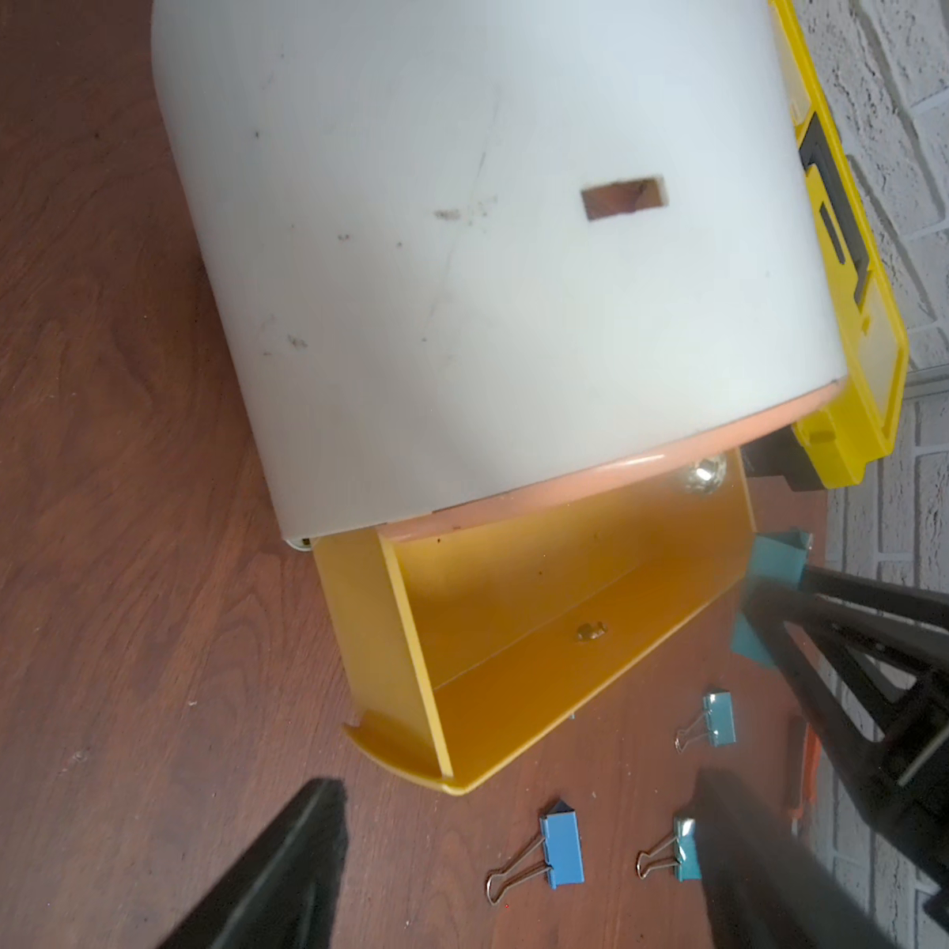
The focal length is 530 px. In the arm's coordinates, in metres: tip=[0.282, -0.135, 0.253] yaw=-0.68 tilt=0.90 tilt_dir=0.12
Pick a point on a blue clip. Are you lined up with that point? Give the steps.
Blue clip: pixel (561, 864)
Going straight down, the gripper lands at: (221, 637)
Offset right in the image ≈ 0.237 m
Offset up in the image ≈ -0.179 m
Image right, in the arm's axes = (cos(yaw), sin(yaw)) = (cos(-0.68), sin(-0.68)) = (0.778, -0.629)
Image up, in the arm's axes = (-sin(yaw), cos(yaw)) = (0.629, 0.778)
Move = offset right · image right + offset up · image up = 0.237 · (0.778, -0.629) + (-0.179) · (0.629, 0.778) = (0.072, -0.288) m
Goal = tip + move = (0.282, -0.135) + (0.072, -0.288) = (0.354, -0.423) m
Distance to move = √(0.072² + (-0.288)²) = 0.297 m
Lined up (within 0.02 m)? 0.297 ≥ 0.02, so no
